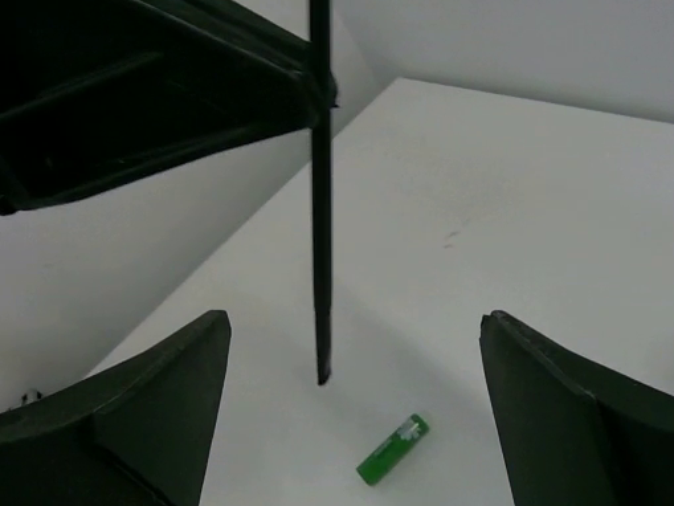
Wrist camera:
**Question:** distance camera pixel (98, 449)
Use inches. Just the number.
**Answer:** 3.1

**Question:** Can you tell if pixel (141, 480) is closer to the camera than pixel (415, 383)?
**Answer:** Yes

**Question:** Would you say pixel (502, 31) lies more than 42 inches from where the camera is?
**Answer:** No

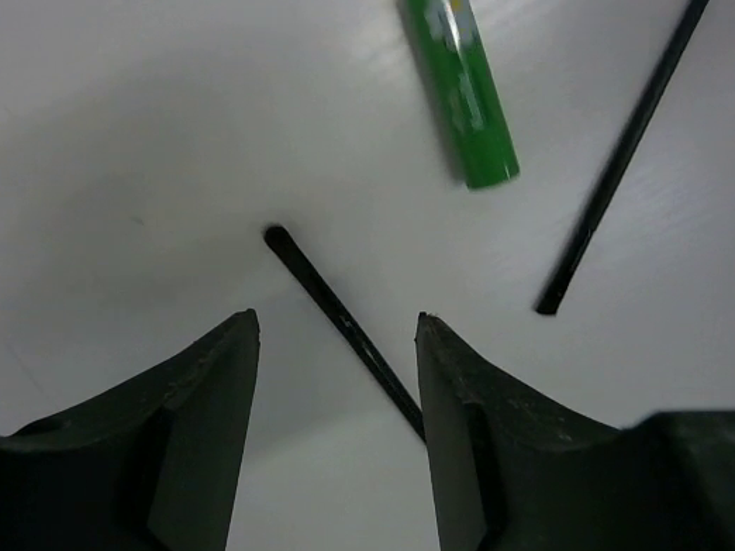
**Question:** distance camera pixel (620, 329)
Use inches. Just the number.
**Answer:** 8.8

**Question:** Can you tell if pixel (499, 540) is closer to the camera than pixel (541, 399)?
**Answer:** Yes

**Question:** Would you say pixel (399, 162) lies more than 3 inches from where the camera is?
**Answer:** Yes

